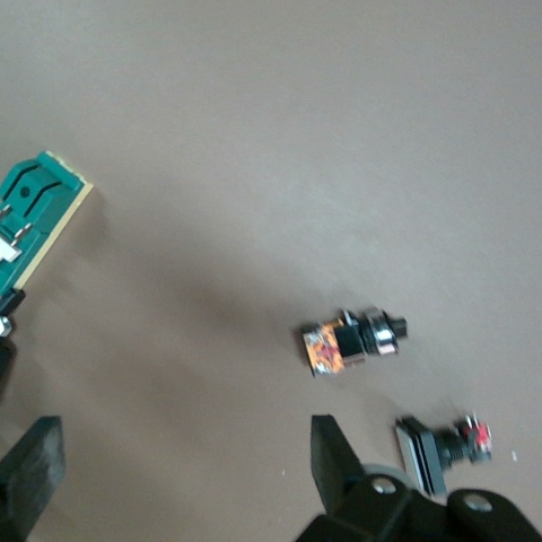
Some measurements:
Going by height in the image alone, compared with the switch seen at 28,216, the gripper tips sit lower.
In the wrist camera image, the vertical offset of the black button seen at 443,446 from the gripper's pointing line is 9.2 cm down.
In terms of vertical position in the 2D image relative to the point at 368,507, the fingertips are further up.
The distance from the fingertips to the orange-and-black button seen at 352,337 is 19.7 cm.
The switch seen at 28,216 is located 24.0 cm from the end effector's fingertips.
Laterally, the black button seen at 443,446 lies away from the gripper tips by 18.7 cm right.
